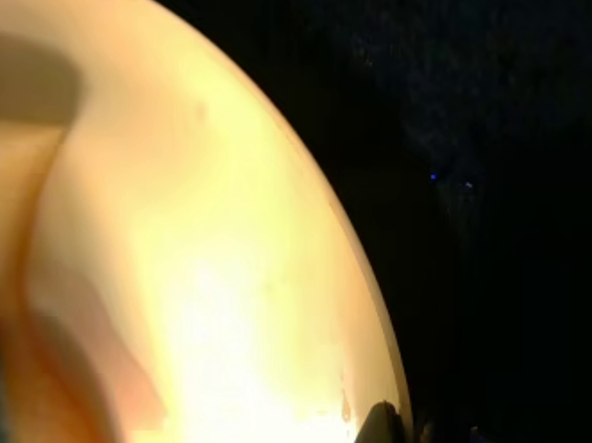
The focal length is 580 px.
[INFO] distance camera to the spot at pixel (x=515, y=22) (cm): 9.7
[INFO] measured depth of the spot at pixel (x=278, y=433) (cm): 11.5
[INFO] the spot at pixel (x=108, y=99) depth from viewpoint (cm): 12.9
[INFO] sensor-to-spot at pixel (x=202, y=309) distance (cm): 12.3
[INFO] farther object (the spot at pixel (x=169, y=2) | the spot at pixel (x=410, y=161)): spot at pixel (x=169, y=2)
